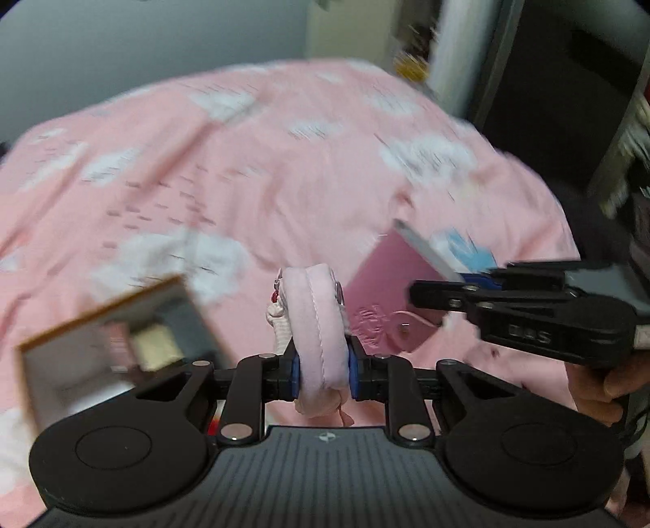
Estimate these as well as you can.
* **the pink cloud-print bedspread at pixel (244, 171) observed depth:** 550 mm
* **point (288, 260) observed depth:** 435 mm
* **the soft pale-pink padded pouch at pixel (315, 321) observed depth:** 132 mm
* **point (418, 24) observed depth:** 3224 mm
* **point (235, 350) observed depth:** 357 mm
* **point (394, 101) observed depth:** 936 mm
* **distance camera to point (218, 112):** 682 mm
